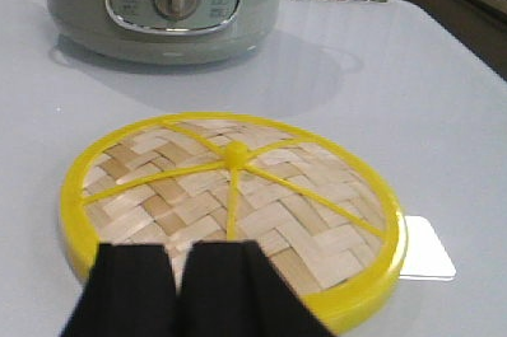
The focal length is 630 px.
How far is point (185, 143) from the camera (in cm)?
42.7
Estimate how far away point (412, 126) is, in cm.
54.3
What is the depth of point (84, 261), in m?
0.34
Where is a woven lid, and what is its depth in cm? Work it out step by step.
Position in the image: (180, 179)
Edges: (68, 175), (404, 247)
Apparent size = sqrt((404 - 68)^2 + (247 - 175)^2) = 344 px
True size: about 21.1 cm
Depth = focal length * true size / apparent size = 630 * 21.1 / 344 = 38.6 cm
